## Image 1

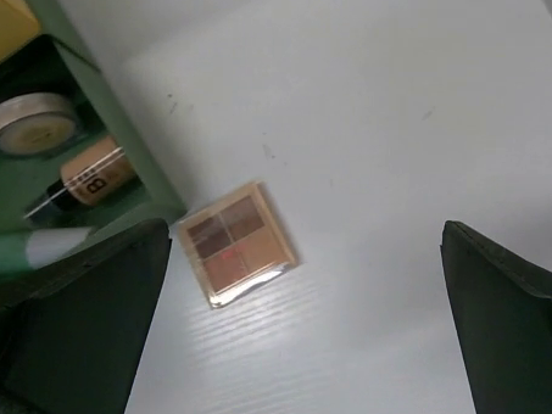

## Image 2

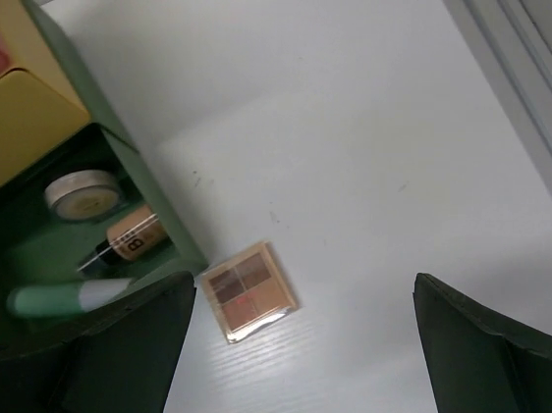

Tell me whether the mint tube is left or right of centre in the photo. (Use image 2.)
Left
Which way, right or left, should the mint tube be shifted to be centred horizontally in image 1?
Right
